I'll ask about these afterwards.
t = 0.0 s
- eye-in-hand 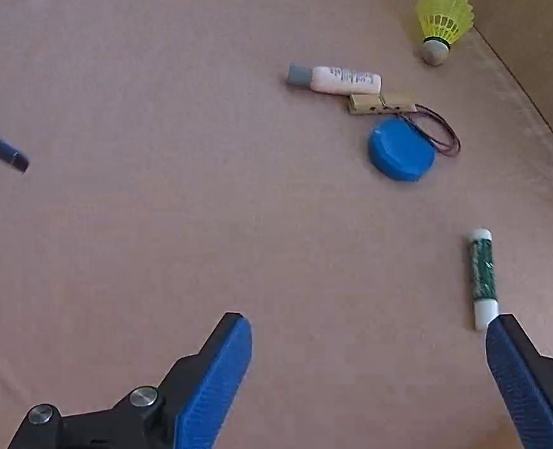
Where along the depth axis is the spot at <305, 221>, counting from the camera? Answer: I'd estimate 24.3 centimetres.
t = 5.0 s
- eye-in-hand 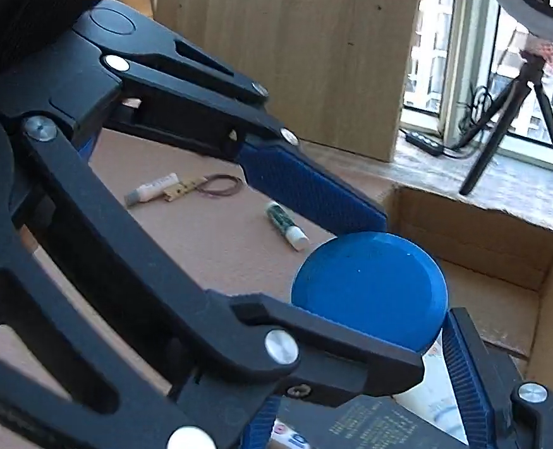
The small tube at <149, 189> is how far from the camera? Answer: The small tube at <149, 189> sits about 45.2 centimetres away.
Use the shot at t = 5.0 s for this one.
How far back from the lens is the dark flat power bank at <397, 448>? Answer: About 16.7 centimetres.
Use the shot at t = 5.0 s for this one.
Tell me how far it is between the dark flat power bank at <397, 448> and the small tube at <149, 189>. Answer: Somewhere around 38.6 centimetres.
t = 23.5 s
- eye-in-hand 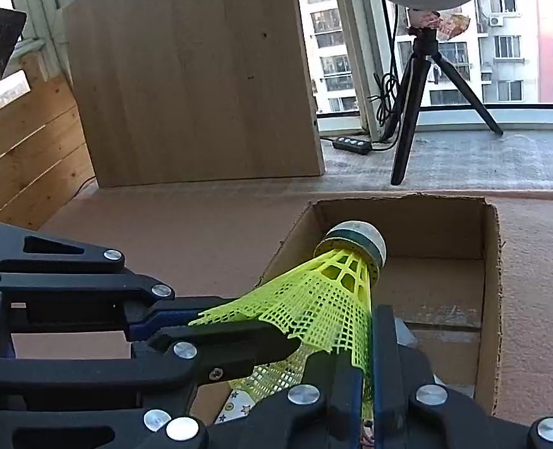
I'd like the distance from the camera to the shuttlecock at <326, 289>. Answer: Looks like 12.5 centimetres.
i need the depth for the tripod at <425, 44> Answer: It's roughly 41.5 centimetres from the lens.
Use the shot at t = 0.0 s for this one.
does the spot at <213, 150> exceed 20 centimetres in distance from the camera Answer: Yes.
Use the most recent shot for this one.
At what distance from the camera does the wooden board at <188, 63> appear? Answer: Its depth is about 56.5 centimetres.
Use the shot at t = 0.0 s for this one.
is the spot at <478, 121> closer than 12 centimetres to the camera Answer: No.
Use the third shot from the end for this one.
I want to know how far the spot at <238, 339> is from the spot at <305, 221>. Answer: That's roughly 14.2 centimetres.
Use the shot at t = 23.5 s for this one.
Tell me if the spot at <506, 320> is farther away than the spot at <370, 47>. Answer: No.
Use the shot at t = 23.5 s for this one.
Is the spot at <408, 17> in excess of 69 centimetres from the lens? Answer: No.
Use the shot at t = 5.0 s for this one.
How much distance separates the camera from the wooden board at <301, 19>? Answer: About 51.0 centimetres.
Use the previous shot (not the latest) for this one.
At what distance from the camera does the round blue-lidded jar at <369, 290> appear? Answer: Around 11.1 centimetres.
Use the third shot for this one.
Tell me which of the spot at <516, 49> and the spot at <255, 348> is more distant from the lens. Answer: That's the spot at <516, 49>.
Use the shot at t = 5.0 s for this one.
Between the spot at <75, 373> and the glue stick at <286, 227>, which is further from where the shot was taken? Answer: The glue stick at <286, 227> sits farther back.
